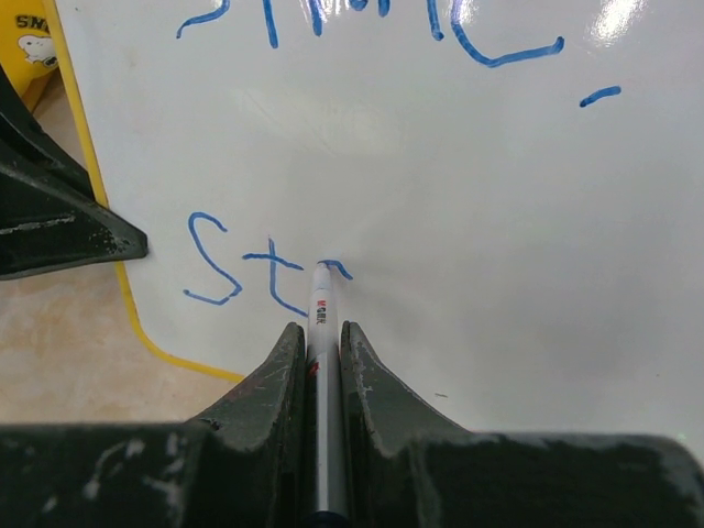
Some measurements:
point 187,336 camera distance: 26 cm
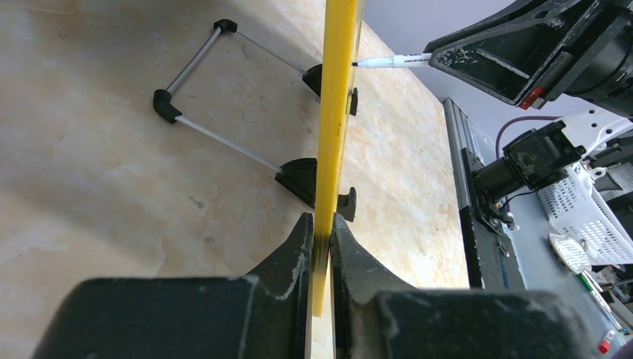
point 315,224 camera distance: 12 cm
